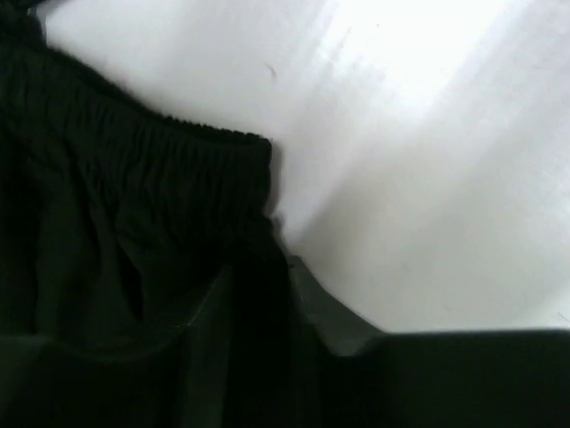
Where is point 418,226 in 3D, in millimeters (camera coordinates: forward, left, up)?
(131, -44, -4)

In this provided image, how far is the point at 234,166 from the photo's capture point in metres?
0.131

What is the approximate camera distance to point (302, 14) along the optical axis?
122 millimetres

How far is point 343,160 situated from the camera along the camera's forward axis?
0.437 ft

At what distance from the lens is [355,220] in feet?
0.456

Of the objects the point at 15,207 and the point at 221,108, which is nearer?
the point at 221,108

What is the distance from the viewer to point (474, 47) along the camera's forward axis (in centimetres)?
10.8

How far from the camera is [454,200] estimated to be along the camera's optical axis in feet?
0.406

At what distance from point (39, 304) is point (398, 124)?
17.1cm

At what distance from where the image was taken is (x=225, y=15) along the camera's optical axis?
131 millimetres

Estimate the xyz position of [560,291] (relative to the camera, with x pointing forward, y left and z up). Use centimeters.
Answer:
(12.2, -8.5, -2.4)

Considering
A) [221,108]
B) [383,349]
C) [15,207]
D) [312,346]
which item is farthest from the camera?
[15,207]

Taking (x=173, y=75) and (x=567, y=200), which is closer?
(x=567, y=200)

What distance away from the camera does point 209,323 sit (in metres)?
0.094

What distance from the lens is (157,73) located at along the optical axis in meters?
0.149

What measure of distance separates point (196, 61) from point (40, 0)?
0.229 ft

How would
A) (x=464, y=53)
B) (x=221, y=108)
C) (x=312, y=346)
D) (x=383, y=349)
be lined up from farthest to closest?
(x=221, y=108) > (x=464, y=53) > (x=312, y=346) > (x=383, y=349)

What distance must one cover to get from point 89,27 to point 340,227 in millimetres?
126

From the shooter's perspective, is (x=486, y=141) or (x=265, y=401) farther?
(x=265, y=401)

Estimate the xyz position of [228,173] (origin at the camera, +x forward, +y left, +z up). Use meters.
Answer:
(0.132, 0.019, 0.014)

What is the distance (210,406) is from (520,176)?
106 mm

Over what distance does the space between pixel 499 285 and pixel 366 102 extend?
7.3 centimetres
